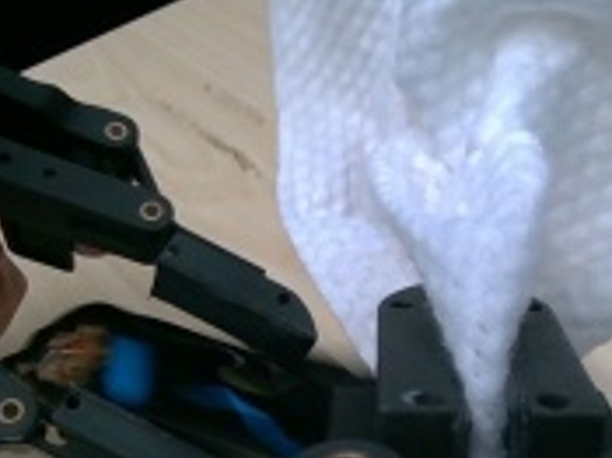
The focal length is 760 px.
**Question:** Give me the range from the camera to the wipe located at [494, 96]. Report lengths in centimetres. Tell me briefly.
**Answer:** 9.8 centimetres or so.

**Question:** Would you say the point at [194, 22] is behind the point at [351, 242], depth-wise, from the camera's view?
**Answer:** yes

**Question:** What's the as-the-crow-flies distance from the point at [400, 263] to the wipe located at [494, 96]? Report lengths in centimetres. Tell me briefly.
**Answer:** 3.1 centimetres or so.

